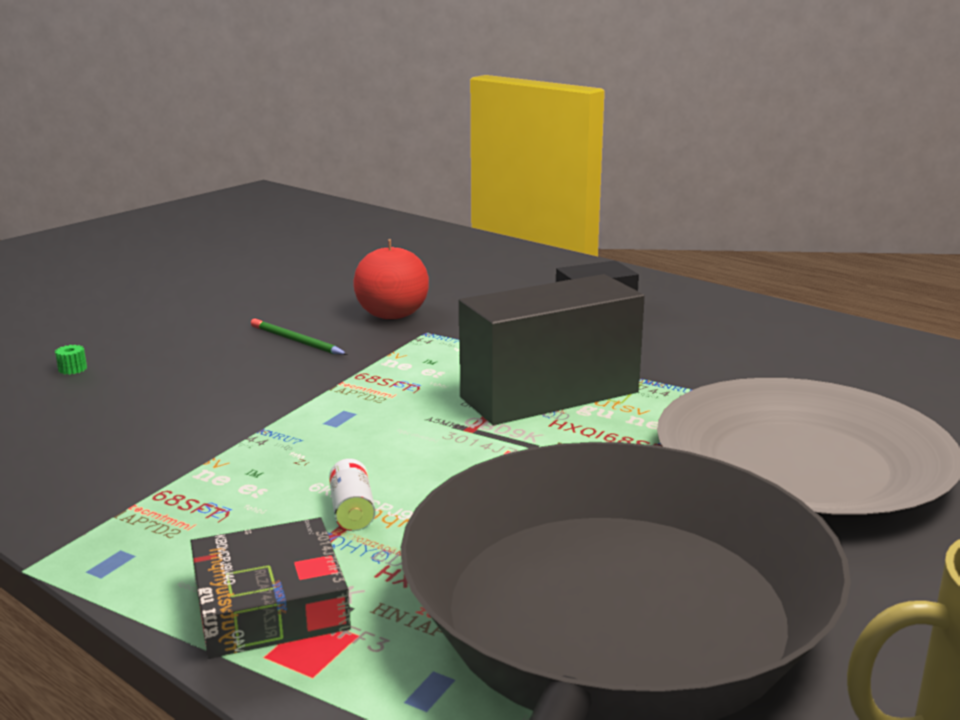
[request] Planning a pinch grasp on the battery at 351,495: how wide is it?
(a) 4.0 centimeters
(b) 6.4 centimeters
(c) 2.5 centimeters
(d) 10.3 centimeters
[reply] c
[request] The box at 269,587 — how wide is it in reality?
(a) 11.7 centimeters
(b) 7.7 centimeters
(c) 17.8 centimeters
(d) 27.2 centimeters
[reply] b
